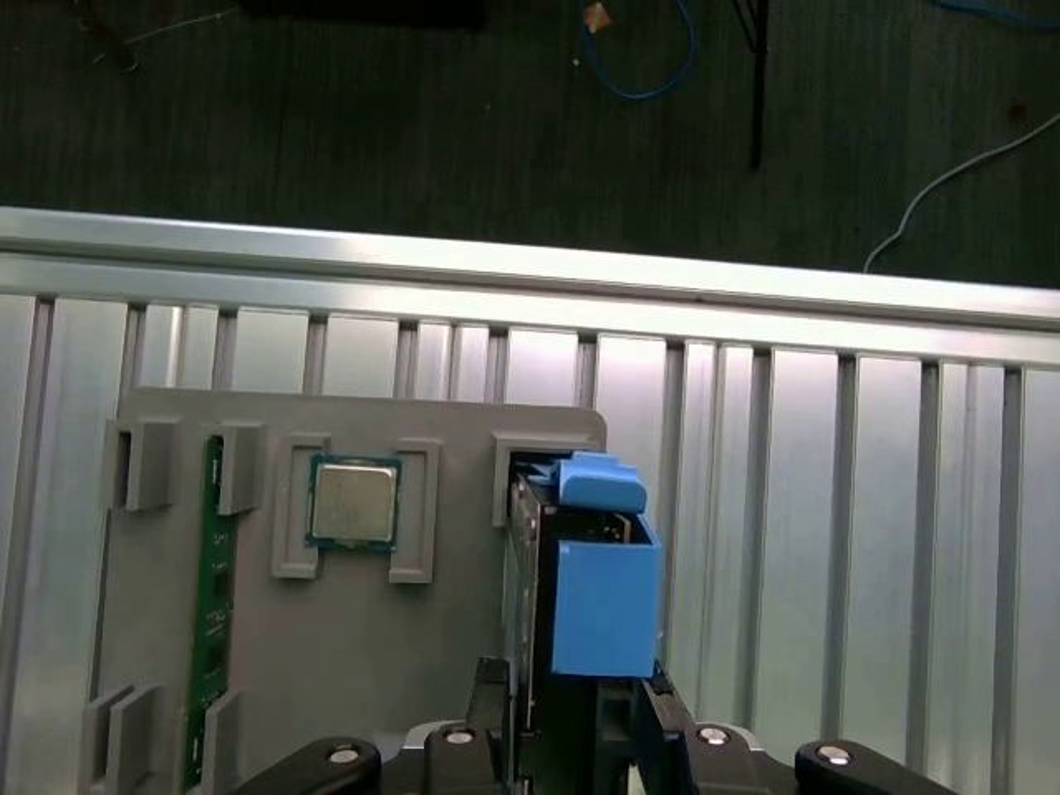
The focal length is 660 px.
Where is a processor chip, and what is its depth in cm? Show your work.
Position in the image: (351, 489)
Endpoints: (351, 547), (355, 458)
Apparent span = √((355 − 351)² + (547 − 458)²) = 89 px
True span ≈ 3.6 cm
Depth = focal length × true span ÷ apparent span = 660 × 3.6 ÷ 89 = 26.7 cm
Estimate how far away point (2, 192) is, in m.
1.078
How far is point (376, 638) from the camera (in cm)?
27.1
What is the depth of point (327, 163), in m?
1.099
